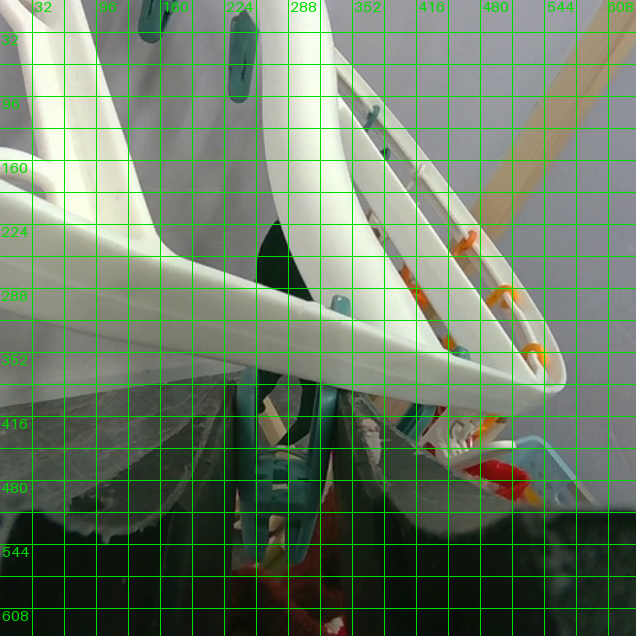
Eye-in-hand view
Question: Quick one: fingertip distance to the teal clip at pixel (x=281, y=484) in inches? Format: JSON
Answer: {"estimate_in": 1.0}

